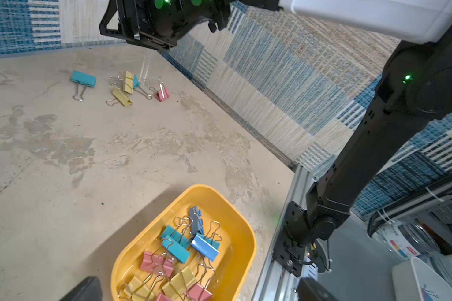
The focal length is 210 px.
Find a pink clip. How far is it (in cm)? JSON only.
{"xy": [152, 261], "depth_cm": 32.6}
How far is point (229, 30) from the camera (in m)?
0.661
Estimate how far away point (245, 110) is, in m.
0.755
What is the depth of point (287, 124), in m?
0.697
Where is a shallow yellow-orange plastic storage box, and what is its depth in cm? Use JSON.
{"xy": [232, 264], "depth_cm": 37.9}
